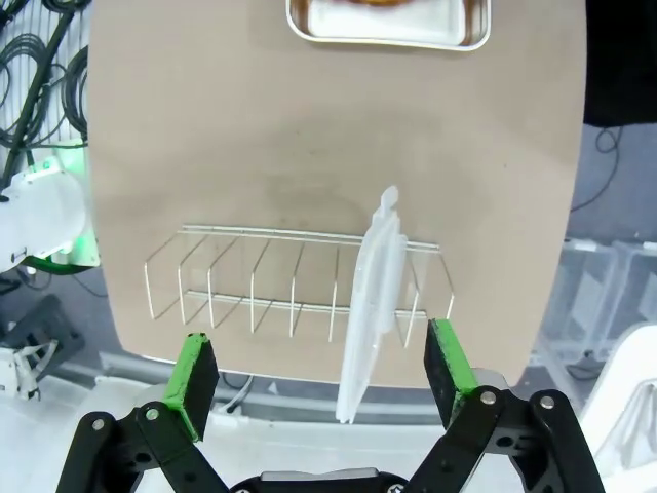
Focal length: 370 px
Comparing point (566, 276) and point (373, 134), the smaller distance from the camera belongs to point (373, 134).
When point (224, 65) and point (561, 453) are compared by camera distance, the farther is point (224, 65).
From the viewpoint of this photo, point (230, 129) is 39 cm away.
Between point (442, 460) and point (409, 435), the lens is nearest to point (442, 460).
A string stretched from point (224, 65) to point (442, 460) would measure 41 cm.
